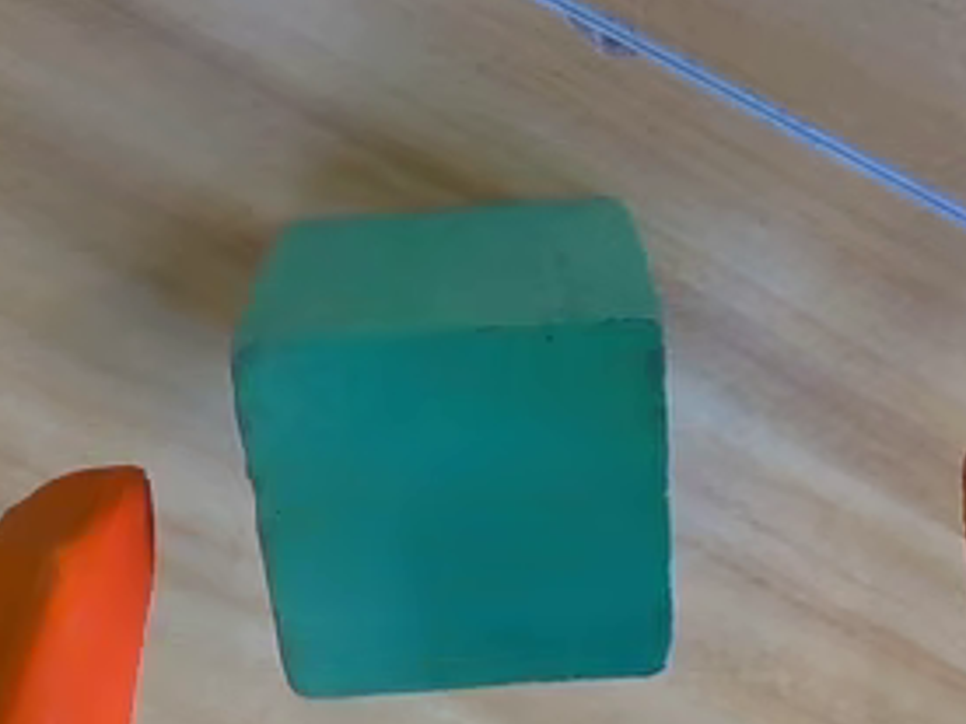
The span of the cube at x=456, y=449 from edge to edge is 40 mm.
